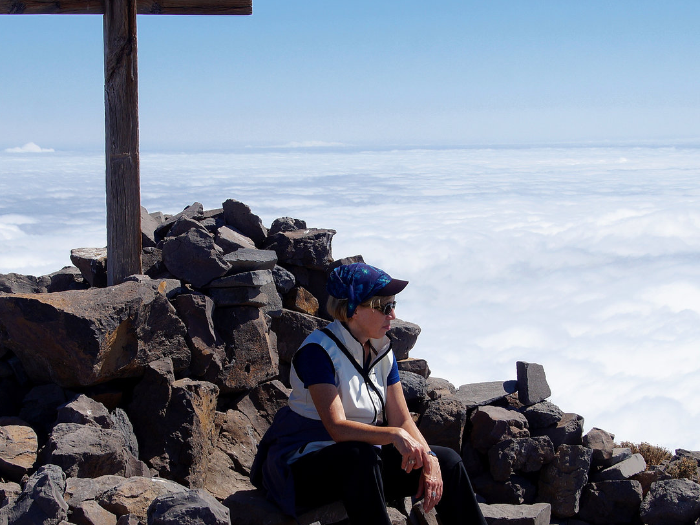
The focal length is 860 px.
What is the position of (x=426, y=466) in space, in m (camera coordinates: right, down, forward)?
(0.43, 1.15, 4.80)

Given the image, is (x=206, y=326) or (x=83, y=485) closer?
(x=83, y=485)

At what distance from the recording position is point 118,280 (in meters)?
7.44

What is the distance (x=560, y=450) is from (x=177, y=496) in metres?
3.70

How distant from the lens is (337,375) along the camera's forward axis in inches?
194

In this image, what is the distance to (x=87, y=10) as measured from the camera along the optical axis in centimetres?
736

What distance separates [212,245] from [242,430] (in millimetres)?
1645

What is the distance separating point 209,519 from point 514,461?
10.9 feet

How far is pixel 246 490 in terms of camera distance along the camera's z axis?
5.45 meters

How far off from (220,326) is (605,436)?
11.9 ft

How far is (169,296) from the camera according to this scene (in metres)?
7.35

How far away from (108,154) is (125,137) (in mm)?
210

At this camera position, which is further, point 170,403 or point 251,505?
point 170,403

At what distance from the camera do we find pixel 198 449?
6890mm

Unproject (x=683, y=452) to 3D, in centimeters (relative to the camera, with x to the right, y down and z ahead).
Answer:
(325, 186, 827)

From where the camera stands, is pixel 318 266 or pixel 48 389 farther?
pixel 318 266

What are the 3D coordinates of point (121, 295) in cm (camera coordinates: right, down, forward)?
(-181, 27, 680)

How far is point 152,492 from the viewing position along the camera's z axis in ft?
17.8

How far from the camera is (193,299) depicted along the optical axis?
7.29 metres

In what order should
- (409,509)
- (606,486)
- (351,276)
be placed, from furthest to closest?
(606,486) → (409,509) → (351,276)

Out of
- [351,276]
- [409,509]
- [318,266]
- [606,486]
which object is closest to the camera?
[351,276]

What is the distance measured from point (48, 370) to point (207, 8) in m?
3.31

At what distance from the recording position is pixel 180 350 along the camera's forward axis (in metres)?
7.14
